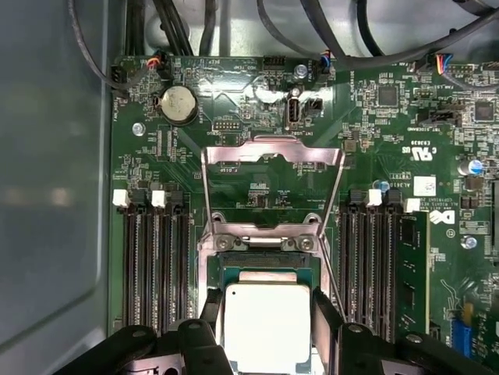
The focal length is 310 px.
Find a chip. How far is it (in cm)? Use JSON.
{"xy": [387, 93], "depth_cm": 18.2}
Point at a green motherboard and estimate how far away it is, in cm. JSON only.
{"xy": [411, 234], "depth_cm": 16.1}
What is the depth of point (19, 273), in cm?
11.1
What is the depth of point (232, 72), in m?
0.182
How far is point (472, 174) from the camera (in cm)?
18.1
